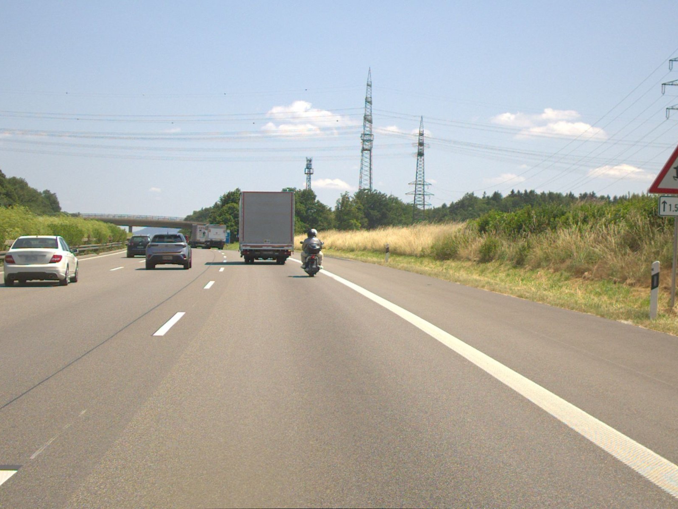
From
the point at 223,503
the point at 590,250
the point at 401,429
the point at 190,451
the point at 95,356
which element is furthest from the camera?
the point at 590,250

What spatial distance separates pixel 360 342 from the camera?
19806 mm

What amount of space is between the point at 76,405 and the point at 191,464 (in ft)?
11.5

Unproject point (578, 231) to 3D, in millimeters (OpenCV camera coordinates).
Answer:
(8575, -822, 52257)

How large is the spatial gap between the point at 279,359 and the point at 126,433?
19.9 feet

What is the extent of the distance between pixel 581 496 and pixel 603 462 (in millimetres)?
1345

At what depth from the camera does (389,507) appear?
26.3 ft

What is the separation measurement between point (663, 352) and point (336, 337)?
452 centimetres

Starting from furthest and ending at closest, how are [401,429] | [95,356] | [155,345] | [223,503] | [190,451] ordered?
[155,345] > [95,356] > [401,429] > [190,451] > [223,503]

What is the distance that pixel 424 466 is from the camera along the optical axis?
9.41 metres

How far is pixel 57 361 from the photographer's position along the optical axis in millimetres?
16660

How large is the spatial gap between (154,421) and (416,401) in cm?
257

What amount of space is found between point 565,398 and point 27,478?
5.95m

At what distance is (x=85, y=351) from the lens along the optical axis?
58.7 ft

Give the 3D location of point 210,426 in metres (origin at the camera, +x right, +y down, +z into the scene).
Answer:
(-0.99, 1.33, 11.23)

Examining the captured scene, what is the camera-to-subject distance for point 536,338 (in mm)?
20294

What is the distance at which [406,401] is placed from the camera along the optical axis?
12.9m

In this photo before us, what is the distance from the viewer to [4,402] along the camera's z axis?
12.7 meters

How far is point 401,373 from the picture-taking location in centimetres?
1555

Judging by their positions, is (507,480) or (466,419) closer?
(507,480)

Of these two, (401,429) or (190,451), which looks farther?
(401,429)

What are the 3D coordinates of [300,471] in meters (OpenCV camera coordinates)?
(-0.24, 1.36, 9.16)
